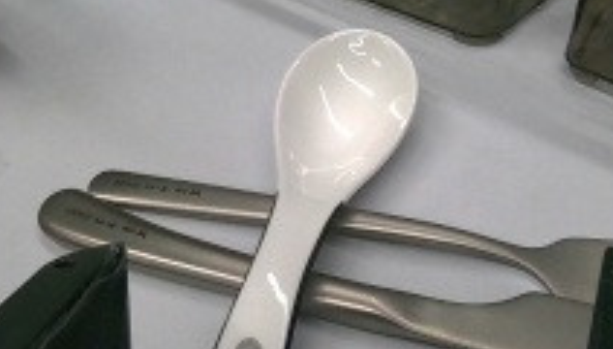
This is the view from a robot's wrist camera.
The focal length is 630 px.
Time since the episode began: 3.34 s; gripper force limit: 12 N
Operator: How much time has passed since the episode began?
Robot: 3.34 s have passed since the episode began.
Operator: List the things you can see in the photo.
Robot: White spoon, two metal utensils, dark containers, gripper fingers
Operator: How much distance separates the camera from the spot at x=18, y=155? Reply in plain English.
Robot: Roughly 212 mm.
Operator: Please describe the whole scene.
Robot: A glossy white spoon lies across two metal utensils on a pale grey surface. Dark gripper fingers show at the lower left and right edges. Parts of dark, see-through containers are visible at the top right.
Operator: Between the spot at x=419, y=237 and the white ceramic spoon at pixel x=335, y=114, which is at greater depth? Reply in plain English.
Robot: The white ceramic spoon at pixel x=335, y=114 is more distant.
Operator: i need the depth for the steel knife at pixel x=161, y=234
Reply in plain English.
Robot: 171 mm, roughly.
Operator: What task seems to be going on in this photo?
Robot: Picking up or sorting cutlery
